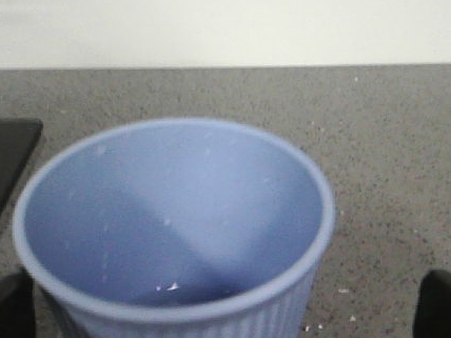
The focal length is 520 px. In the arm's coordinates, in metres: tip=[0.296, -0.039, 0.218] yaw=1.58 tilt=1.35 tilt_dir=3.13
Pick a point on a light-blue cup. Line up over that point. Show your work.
Light-blue cup: pixel (172, 237)
Where the gripper would land: (239, 314)
Gap right in the picture: about -0.021 m
Gap up in the picture: about 0.066 m
Picture right, in the arm's axes = (cos(yaw), sin(yaw)) = (cos(1.58), sin(1.58)) = (-0.009, 1.000)
Picture up, in the arm's axes = (-sin(yaw), cos(yaw)) = (-1.000, -0.009)
Move = gap right * picture right + gap up * picture up = -0.021 * (-0.009, 1.000) + 0.066 * (-1.000, -0.009) = (-0.066, -0.022) m
New position = tip + move = (0.296, -0.039) + (-0.066, -0.022) = (0.230, -0.061) m
Distance to move = sqrt((-0.066)^2 + (-0.022)^2) = 0.070 m
Lined up before moving (within 0.02 m)? 0.070 >= 0.02, so no
